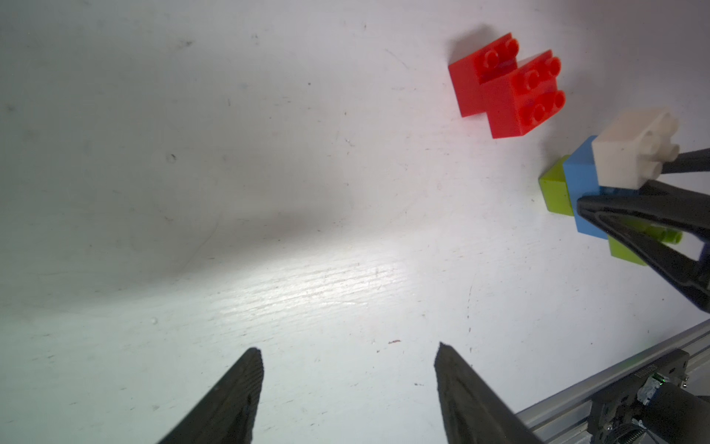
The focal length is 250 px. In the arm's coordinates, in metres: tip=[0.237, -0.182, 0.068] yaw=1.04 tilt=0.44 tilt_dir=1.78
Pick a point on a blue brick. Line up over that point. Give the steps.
Blue brick: at (583, 184)
Going straight down, the gripper lands at: (319, 290)
Offset right in the image ≈ 0.177 m
Offset up in the image ≈ 0.058 m
Image right, in the arm's axes = (cos(yaw), sin(yaw)) = (cos(1.04), sin(1.04)) = (0.506, 0.862)
Image up, in the arm's axes = (-sin(yaw), cos(yaw)) = (-0.862, 0.506)
Move = offset right * image right + offset up * image up = 0.177 * (0.506, 0.862) + 0.058 * (-0.862, 0.506) = (0.040, 0.182) m
New position = tip + move = (0.237, -0.182) + (0.040, 0.182) = (0.277, 0.000) m
Distance to move = sqrt(0.040^2 + 0.182^2) = 0.186 m
Lined up to begin with (within 0.02 m)? 0.186 >= 0.02, so no
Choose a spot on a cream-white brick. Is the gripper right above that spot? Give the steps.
Cream-white brick: at (633, 146)
Going straight down, the gripper lands at: (319, 290)
Offset right in the image ≈ 0.166 m
Offset up in the image ≈ 0.079 m
Image right, in the arm's axes = (cos(yaw), sin(yaw)) = (cos(1.04), sin(1.04)) = (0.506, 0.862)
Image up, in the arm's axes = (-sin(yaw), cos(yaw)) = (-0.862, 0.506)
Move = offset right * image right + offset up * image up = 0.166 * (0.506, 0.862) + 0.079 * (-0.862, 0.506) = (0.016, 0.183) m
New position = tip + move = (0.237, -0.182) + (0.016, 0.183) = (0.253, 0.001) m
Distance to move = sqrt(0.016^2 + 0.183^2) = 0.184 m
Lined up (within 0.02 m)? 0.184 >= 0.02, so no
